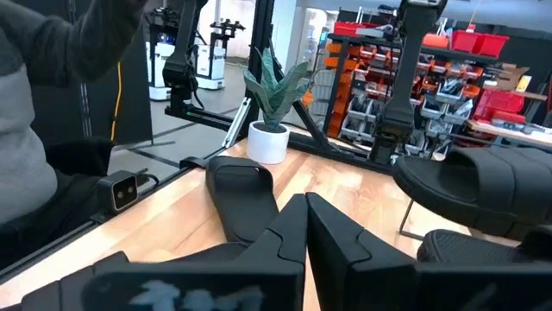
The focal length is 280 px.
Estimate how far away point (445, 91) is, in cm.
184.6
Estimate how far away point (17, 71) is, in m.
0.44
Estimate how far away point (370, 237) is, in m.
0.07
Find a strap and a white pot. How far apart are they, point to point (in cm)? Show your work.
Strap: at (495, 174), depth ≈ 21.6 cm
White pot: at (267, 143), depth ≈ 61.4 cm
Difference in the image plane ≈ 19.6 cm
Depth difference = 61.4 − 21.6 = 39.8 cm
Total distance = √(difference in the image plane² + depth difference²) = √(19.6² + 39.8²) = 44.4 cm
